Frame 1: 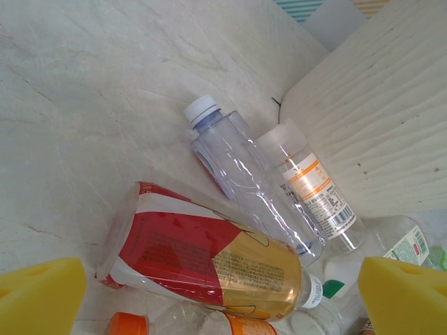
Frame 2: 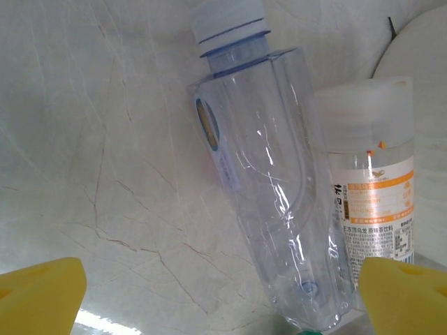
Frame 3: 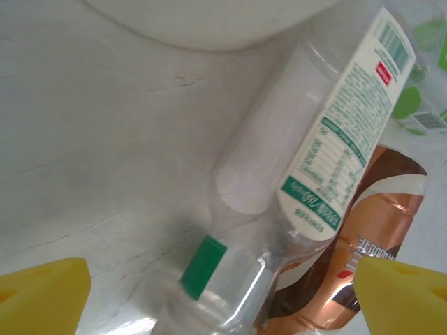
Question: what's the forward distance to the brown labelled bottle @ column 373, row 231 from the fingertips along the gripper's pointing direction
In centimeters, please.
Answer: 4.8

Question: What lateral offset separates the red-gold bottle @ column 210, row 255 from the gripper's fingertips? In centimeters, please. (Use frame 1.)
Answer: left 0.7

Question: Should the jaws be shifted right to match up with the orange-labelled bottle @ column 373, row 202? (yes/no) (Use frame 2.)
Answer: Yes

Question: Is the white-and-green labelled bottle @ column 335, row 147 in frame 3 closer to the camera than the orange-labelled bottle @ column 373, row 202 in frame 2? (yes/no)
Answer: Yes

